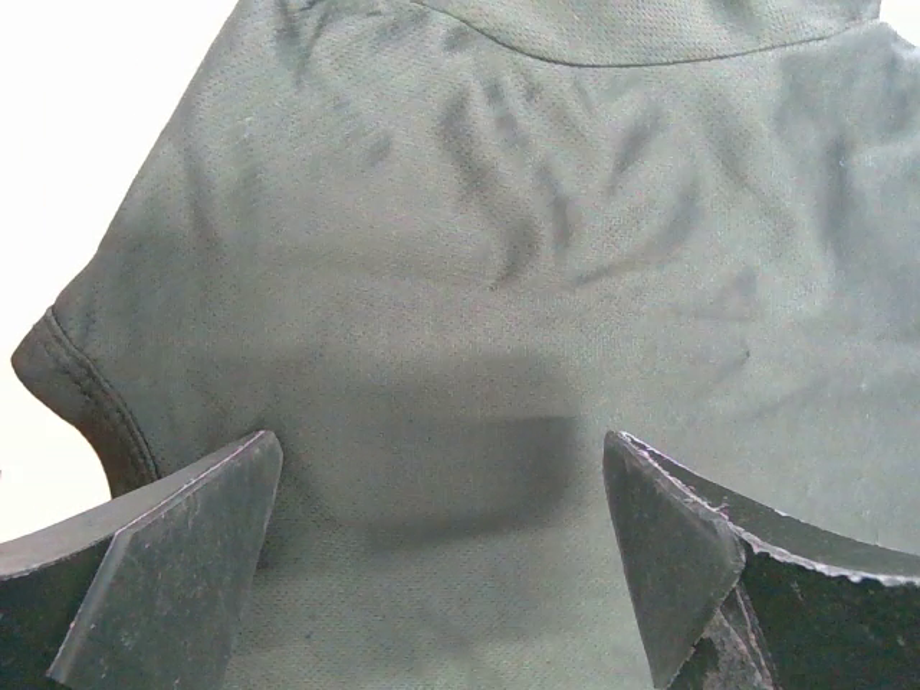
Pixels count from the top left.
Q: Assuming x increases rightward, does the stitched hem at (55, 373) have a larger x-coordinate than the image's centre pixel?
a) no b) yes
A: a
Q: Suppose the image is cut in two down the middle and only the right piece is saved. Is the stitched hem in the saved piece?
a) yes b) no
A: b
